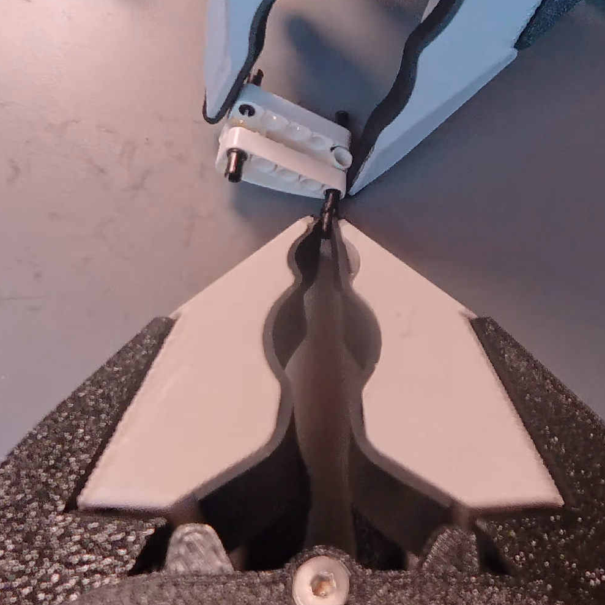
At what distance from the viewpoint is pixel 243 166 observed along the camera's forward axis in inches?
5.72

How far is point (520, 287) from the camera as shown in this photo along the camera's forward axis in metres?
0.170

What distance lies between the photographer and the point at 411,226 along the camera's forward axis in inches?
6.59

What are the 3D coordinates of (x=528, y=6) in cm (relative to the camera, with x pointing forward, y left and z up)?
(11.4, -5.6, 7.4)

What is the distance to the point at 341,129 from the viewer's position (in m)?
0.157

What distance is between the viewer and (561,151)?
18.4 cm

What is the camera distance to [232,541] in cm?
7.3

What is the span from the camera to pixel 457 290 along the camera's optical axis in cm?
16.6

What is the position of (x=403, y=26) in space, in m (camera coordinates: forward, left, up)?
(0.182, -0.040, 0.108)

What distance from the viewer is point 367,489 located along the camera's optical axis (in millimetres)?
76

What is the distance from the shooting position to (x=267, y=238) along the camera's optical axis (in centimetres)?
15.8
